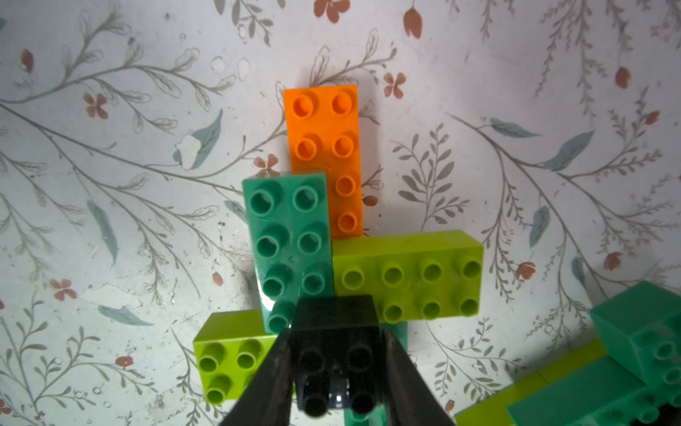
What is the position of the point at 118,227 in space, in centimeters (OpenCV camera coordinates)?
(-12.3, 1.0, 13.3)

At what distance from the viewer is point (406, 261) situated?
0.097 metres

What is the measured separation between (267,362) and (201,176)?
0.096 metres

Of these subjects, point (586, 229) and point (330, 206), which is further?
point (586, 229)

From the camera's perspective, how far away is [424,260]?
9.6cm

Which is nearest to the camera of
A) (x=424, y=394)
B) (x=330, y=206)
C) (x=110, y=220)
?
(x=424, y=394)

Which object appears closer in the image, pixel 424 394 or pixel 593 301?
pixel 424 394

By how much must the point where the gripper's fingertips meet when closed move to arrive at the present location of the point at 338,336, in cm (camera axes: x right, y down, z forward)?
(0.0, -1.0, -1.5)

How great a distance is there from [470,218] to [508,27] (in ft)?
0.296

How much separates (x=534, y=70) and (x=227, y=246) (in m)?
0.186

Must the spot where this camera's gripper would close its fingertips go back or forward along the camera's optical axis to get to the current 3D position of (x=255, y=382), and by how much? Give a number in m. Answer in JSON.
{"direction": "back", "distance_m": 0.028}

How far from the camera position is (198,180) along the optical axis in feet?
0.421

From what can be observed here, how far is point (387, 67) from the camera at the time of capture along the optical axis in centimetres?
11.8

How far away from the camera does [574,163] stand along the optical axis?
0.431 ft

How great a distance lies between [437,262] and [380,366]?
4.2 cm

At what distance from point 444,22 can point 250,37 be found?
93 millimetres

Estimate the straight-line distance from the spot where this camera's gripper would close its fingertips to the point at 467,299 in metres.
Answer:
0.056

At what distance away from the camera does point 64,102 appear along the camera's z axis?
0.118 metres

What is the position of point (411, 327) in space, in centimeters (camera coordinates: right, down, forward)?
(4.7, 7.1, 15.3)

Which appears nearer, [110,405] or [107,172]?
[107,172]

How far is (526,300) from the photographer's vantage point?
15.0 cm

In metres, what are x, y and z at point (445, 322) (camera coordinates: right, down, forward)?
(0.069, 0.068, 0.153)

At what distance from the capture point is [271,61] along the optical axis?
0.116 meters

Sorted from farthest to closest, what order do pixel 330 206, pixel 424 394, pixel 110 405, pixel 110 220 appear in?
1. pixel 110 405
2. pixel 110 220
3. pixel 330 206
4. pixel 424 394

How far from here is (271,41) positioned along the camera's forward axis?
0.374 ft

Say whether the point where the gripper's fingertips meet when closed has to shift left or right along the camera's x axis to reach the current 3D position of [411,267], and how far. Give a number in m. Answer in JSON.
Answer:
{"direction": "right", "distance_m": 0.029}

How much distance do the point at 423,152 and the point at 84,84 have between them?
0.173 meters
